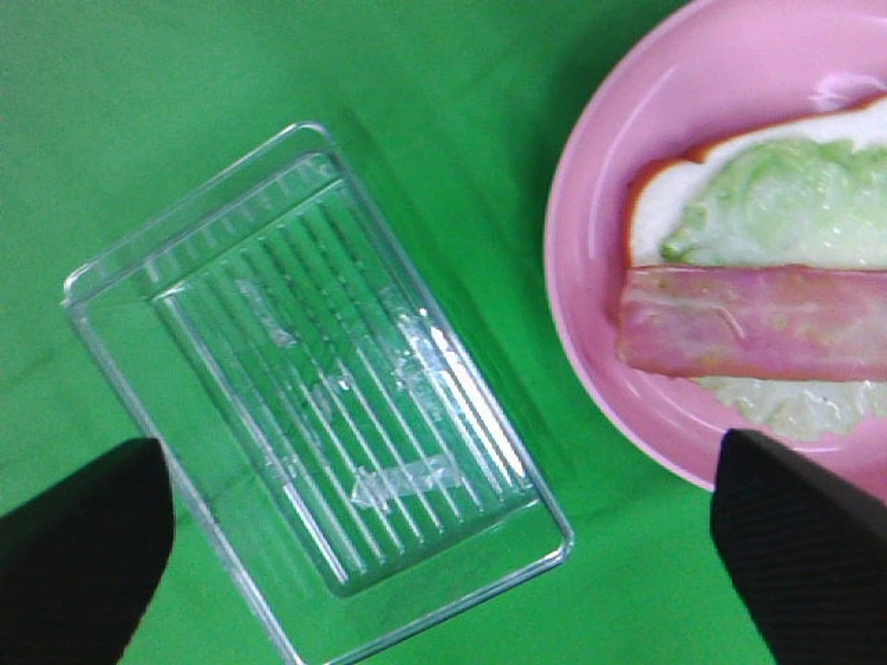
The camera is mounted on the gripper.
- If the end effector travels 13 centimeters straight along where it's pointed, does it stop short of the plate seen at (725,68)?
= yes
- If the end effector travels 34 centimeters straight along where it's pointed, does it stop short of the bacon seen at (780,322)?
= no
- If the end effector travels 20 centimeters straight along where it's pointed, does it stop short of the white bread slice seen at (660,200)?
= no
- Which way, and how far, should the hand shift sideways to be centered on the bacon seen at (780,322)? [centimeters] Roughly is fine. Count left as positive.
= -13
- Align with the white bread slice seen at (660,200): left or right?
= right
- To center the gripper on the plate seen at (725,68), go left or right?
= right
